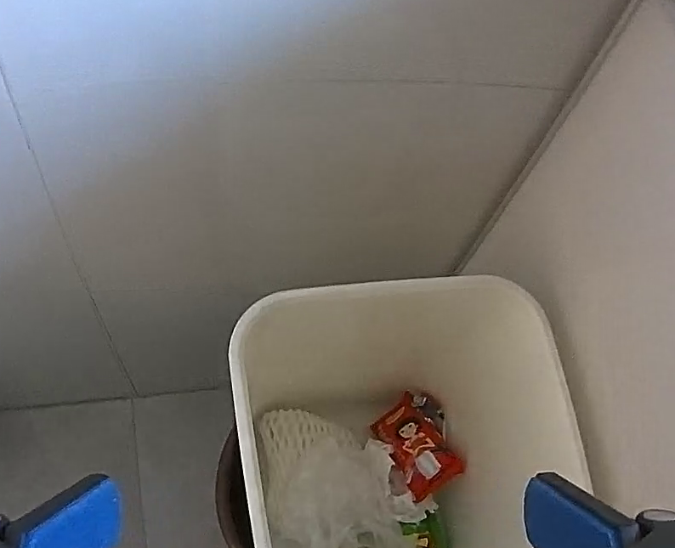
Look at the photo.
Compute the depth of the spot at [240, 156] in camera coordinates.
0.369 m
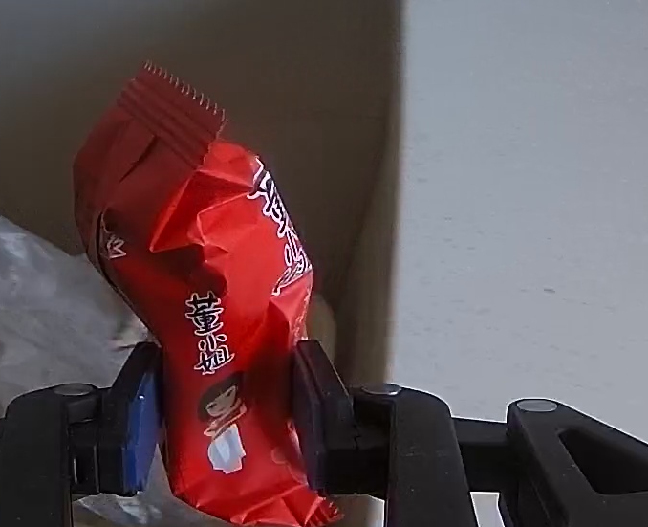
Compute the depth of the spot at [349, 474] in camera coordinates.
0.091 m
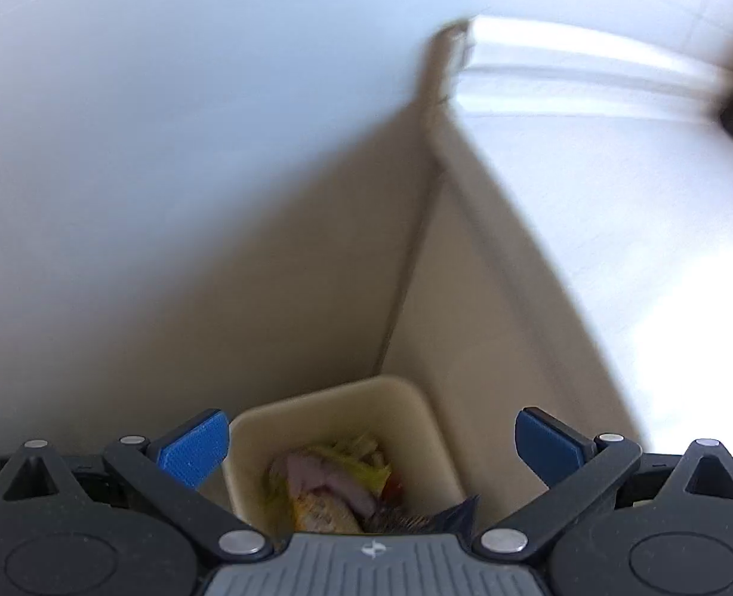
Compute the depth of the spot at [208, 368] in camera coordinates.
0.448 m
